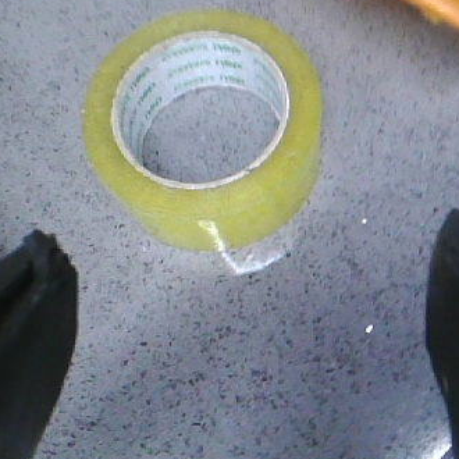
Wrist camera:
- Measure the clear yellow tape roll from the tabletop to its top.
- ~1.9 in.
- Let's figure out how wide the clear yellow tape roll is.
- ~4.2 in.
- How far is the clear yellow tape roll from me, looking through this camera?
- ~13.2 in.
